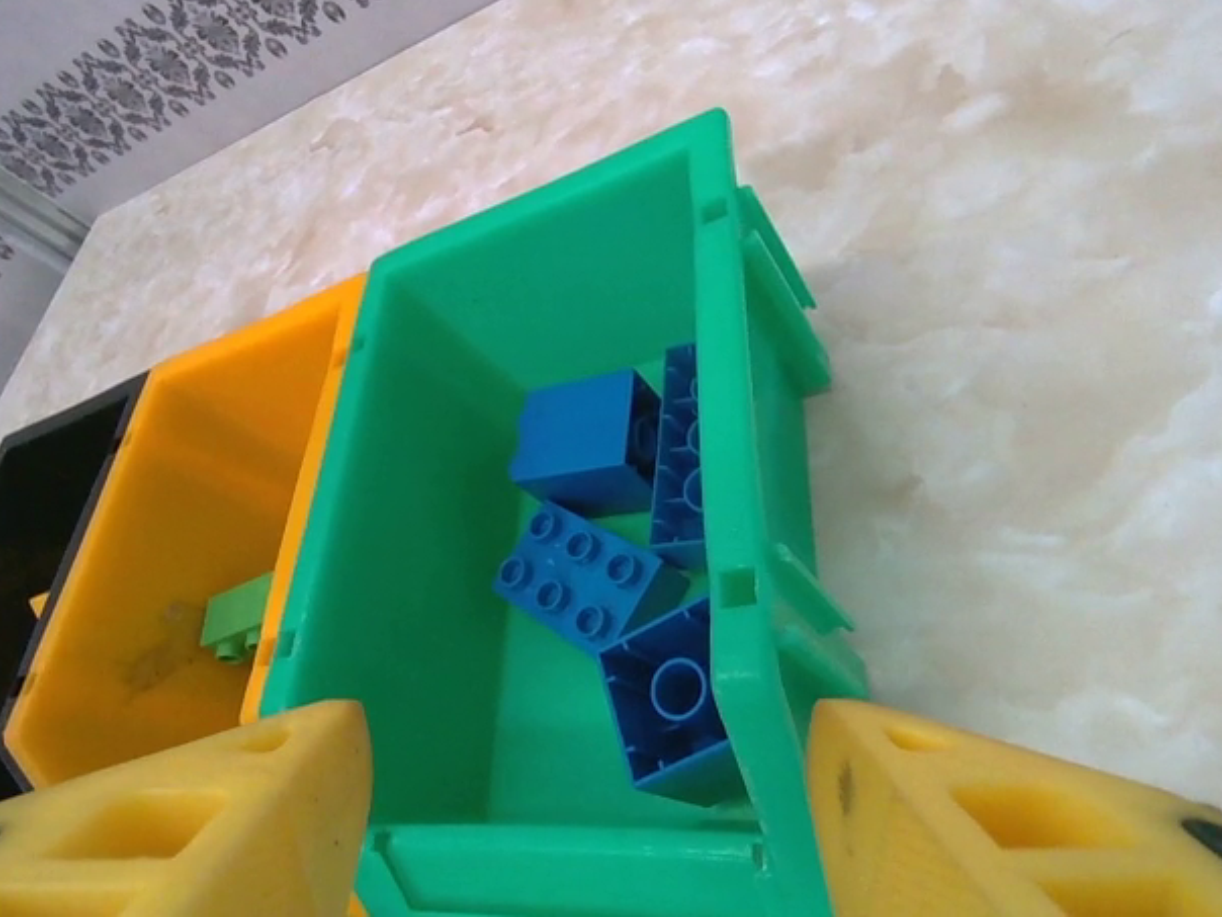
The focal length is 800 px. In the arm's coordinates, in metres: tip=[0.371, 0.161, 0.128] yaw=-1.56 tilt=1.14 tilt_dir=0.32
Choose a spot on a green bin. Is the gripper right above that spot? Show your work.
Green bin: at (409, 515)
Where the gripper would land: (771, 807)
Offset right in the image ≈ -0.099 m
Offset up in the image ≈ 0.087 m
Image right, in the arm's axes = (cos(yaw), sin(yaw)) = (cos(-1.56), sin(-1.56)) = (0.011, -1.000)
Image up, in the arm's axes = (-sin(yaw), cos(yaw)) = (1.000, 0.011)
Move = offset right × image right + offset up × image up = -0.099 × (0.011, -1.000) + 0.087 × (1.000, 0.011) = (0.086, 0.100) m
New position = tip + move = (0.371, 0.161) + (0.086, 0.100) = (0.457, 0.261) m
Distance to move = √(0.086² + 0.100²) = 0.132 m
Lined up (within 0.02 m)? 0.132 ≥ 0.02, so no
